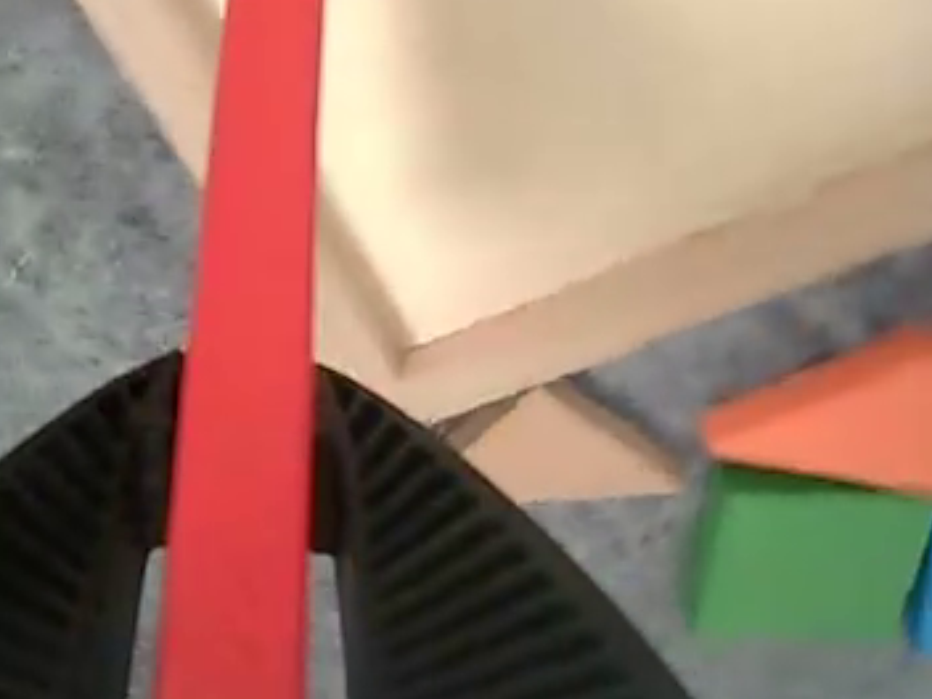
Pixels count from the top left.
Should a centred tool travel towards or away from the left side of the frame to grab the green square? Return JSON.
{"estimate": "away from"}

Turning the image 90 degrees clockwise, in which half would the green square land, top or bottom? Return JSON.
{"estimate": "bottom"}

